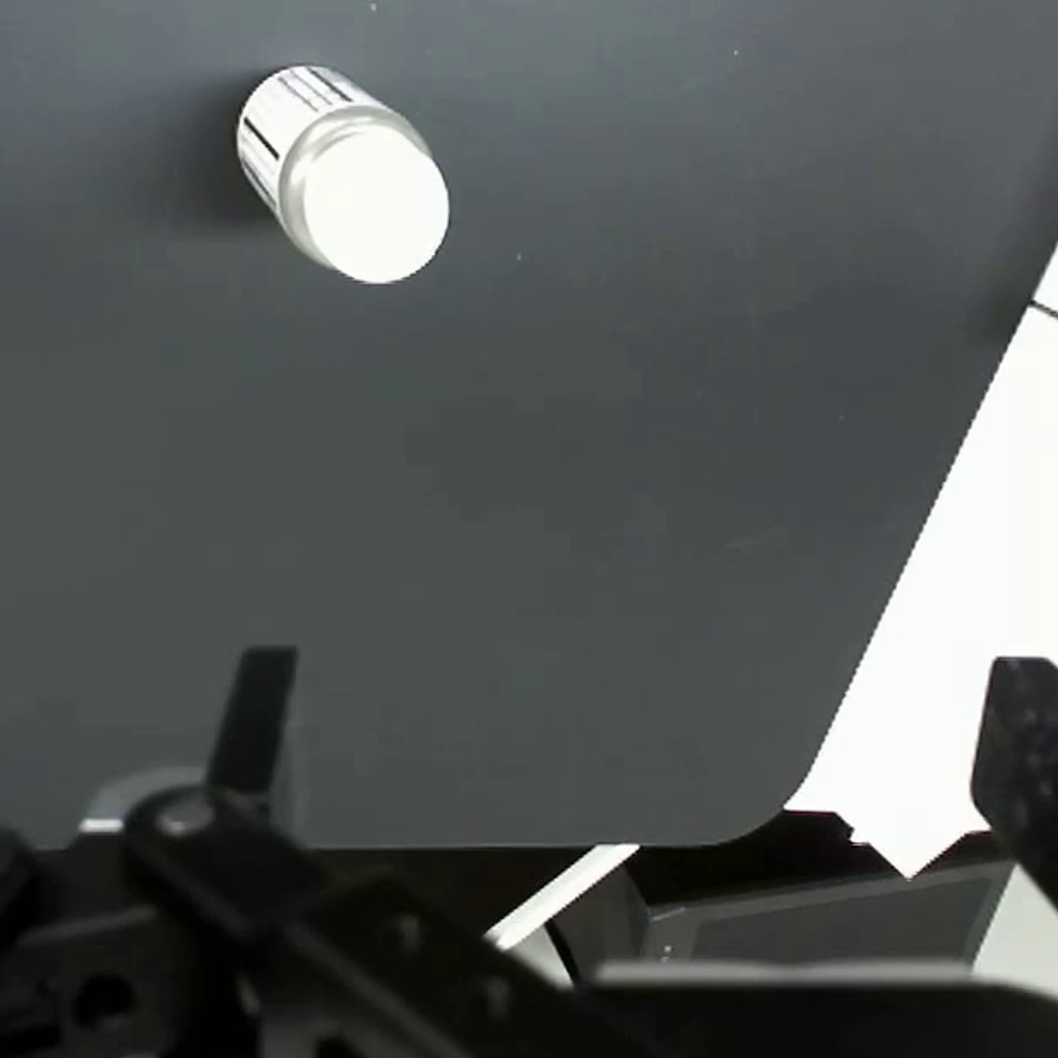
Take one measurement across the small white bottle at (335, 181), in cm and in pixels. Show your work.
Real size: about 4.7 cm
Endpoints: (286, 231), (400, 117)
Apparent size = sqrt((400 - 286)^2 + (231 - 117)^2) = 161 px
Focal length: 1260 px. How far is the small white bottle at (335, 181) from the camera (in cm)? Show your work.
Distance from the camera = focal length * real size / apparent size = 1260 * 4.7 / 161 = 36.8 cm
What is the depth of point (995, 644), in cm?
69.9
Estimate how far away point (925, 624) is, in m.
0.672
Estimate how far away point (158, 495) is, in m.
0.504
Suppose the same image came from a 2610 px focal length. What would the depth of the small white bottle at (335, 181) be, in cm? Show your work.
Distance from the camera = focal length * real size / apparent size = 2610 * 4.7 / 161 = 76.2 cm
